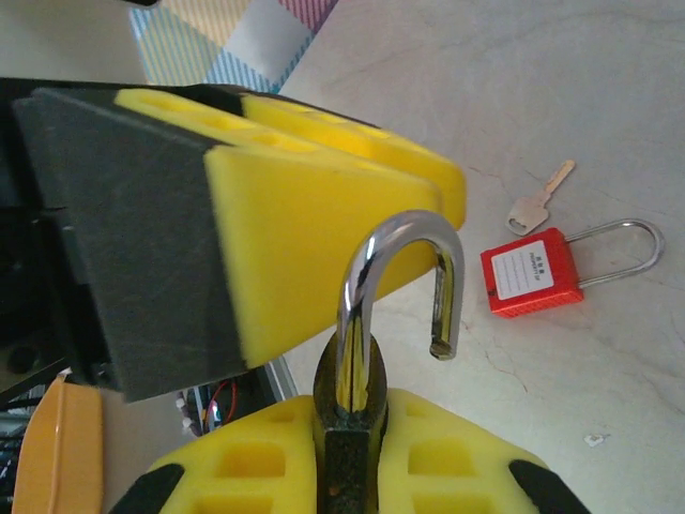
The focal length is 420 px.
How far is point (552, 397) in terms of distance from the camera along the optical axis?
0.22 m

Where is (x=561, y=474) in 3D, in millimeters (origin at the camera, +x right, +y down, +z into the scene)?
(111, 107, 207)

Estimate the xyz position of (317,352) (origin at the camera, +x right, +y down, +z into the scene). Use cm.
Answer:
(-1.7, 8.0, 35.7)

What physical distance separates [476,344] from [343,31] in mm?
399

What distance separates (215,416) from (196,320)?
39.5 centimetres

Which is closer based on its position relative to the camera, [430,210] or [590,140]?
[430,210]

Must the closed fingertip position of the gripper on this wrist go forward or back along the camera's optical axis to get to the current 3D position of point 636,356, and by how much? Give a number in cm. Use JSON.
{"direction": "forward", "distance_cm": 10.7}

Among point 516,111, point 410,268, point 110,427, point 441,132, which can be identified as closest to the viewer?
point 410,268

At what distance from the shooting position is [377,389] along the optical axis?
0.232 ft

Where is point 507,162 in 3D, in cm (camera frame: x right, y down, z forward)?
(11.4, -6.5, 28.1)

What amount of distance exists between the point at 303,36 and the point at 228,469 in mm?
609

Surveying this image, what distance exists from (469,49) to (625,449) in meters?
0.29

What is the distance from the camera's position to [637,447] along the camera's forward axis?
0.19 meters

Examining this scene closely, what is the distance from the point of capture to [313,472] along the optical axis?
0.06 m

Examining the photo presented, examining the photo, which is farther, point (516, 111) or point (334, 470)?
point (516, 111)

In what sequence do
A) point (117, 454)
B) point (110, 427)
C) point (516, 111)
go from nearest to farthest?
point (516, 111), point (117, 454), point (110, 427)

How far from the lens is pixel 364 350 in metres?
0.07

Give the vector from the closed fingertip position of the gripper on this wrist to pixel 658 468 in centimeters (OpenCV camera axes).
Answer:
(13.9, 5.7, 9.0)

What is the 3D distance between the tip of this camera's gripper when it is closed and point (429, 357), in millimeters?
198

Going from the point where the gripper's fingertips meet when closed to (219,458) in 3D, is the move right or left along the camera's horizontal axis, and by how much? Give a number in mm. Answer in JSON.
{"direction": "left", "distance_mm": 21}

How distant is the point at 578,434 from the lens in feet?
0.68

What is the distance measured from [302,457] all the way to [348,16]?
1.731 feet

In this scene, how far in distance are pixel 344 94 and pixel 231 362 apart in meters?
0.42

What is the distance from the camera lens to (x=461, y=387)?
0.26m

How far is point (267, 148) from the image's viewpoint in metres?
0.07

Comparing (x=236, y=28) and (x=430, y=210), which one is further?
(x=236, y=28)

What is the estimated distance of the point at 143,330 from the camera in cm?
7.2
